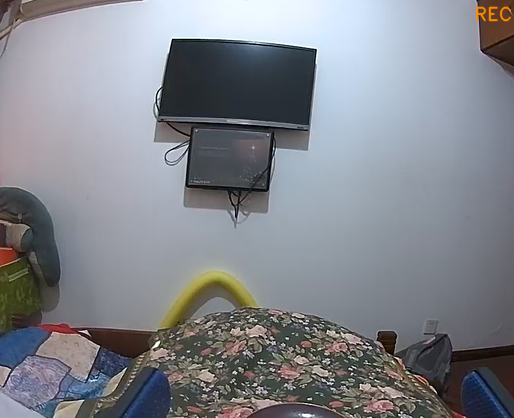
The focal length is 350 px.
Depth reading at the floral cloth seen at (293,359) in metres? around 0.75 m
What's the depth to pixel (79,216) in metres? around 1.66 m
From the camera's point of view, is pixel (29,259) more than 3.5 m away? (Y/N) N
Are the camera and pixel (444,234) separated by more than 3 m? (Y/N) N
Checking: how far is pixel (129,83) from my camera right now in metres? around 1.65 m
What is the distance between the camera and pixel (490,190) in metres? around 1.78 m
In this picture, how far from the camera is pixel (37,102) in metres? around 1.62 m
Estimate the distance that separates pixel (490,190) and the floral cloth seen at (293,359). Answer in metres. around 1.74 m
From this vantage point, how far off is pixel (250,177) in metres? around 1.62 m
